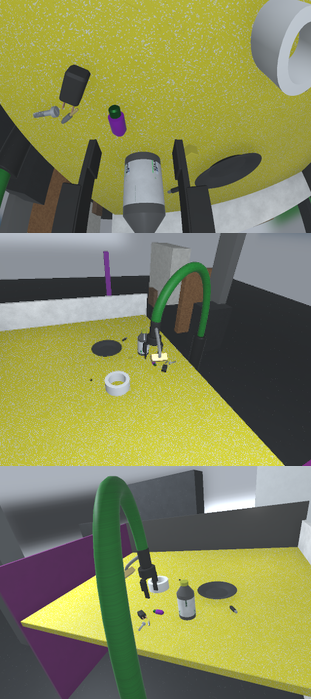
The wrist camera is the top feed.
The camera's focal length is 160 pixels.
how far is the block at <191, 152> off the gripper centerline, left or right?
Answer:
Around 8.0cm to the right.
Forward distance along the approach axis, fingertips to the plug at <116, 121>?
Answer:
That'd be 5.6cm.
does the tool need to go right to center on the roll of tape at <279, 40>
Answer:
yes
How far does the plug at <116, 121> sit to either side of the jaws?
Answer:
About 2.6cm to the left.
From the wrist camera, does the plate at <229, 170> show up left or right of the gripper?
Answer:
I'm going with right.
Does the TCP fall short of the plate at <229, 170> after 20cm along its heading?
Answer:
no
